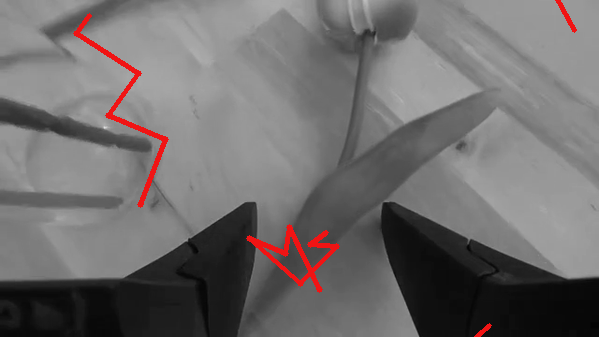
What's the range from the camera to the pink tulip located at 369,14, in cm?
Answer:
10.3 centimetres.
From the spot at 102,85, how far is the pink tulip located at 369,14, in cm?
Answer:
11.5 centimetres.
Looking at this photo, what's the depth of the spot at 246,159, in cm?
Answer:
12.3 centimetres.
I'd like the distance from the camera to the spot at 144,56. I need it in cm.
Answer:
13.5 centimetres.
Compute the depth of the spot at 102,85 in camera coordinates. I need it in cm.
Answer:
13.3 centimetres.
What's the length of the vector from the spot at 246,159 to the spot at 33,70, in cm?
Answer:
10.8 centimetres.
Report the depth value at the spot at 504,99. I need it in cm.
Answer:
12.0 centimetres.
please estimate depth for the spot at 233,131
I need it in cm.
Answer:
12.5 centimetres.
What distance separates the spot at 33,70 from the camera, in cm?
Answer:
13.7 centimetres.
